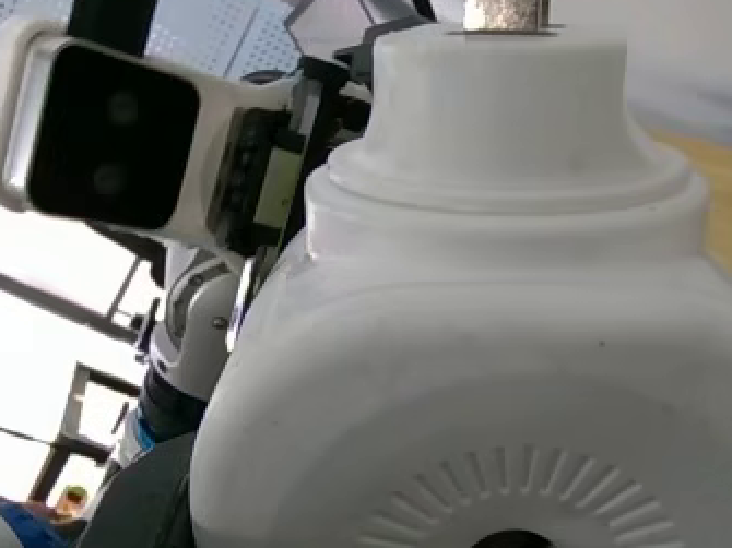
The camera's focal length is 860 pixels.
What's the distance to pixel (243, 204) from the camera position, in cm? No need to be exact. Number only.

23

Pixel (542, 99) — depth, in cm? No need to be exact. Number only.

7

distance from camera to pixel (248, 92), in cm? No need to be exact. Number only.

23

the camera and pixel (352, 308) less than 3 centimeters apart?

nope

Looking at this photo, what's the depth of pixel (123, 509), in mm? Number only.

78

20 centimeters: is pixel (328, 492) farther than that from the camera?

nope

